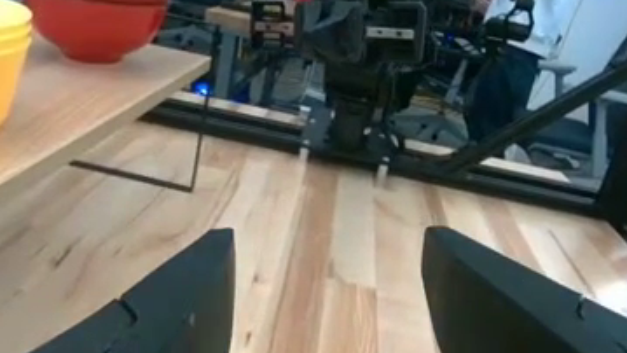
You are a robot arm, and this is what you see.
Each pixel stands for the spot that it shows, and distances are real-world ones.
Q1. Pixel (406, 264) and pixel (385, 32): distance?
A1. 9.5 inches

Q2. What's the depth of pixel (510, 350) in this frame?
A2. 3.0 inches

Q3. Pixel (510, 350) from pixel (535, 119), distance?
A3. 28.5 inches

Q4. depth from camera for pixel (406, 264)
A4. 21.8 inches

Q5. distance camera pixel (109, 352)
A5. 2.4 inches

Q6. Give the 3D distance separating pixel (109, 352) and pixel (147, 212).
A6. 19.8 inches

